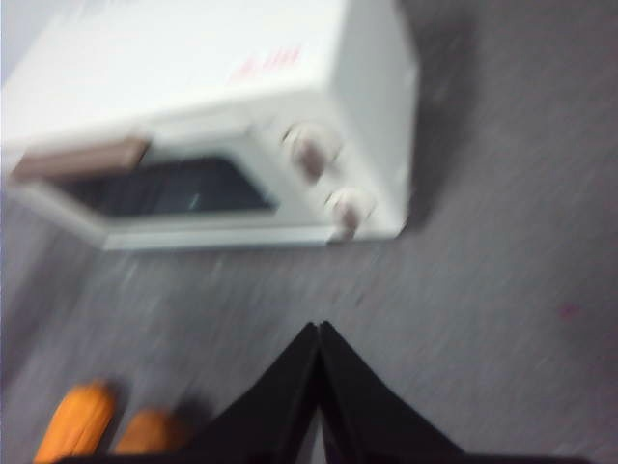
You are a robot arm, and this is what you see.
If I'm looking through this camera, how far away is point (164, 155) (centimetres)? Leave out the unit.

32.8

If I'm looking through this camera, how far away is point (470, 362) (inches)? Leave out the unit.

12.8

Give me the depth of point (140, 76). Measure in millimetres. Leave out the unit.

319

